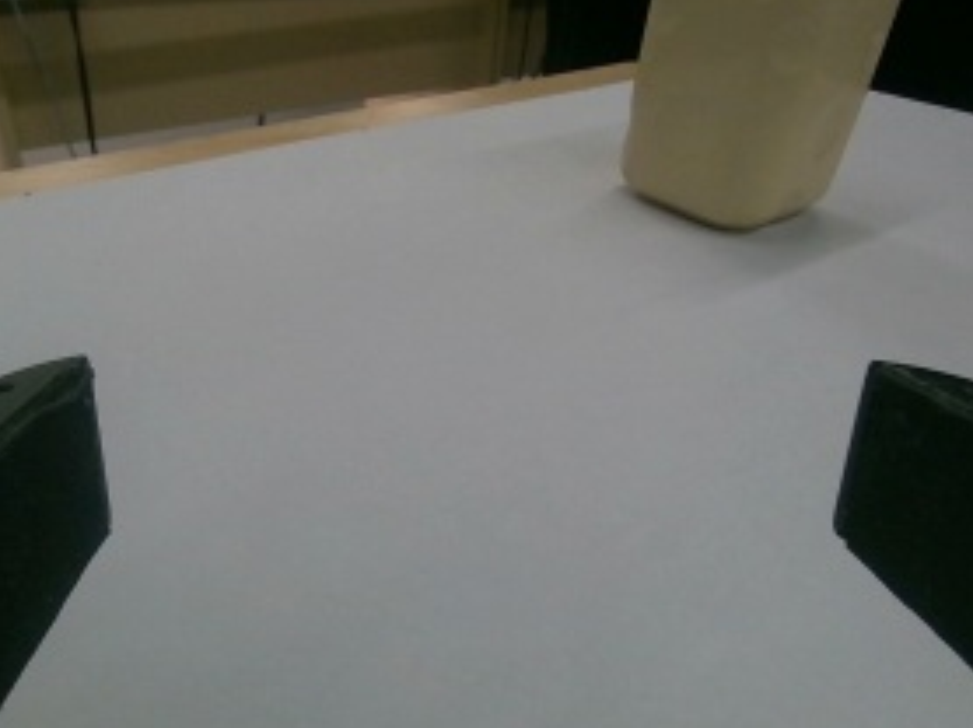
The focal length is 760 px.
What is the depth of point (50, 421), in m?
0.081
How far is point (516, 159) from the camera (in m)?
0.433
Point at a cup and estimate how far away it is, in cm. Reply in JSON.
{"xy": [764, 29], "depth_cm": 30.2}
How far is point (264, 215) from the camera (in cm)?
36.3
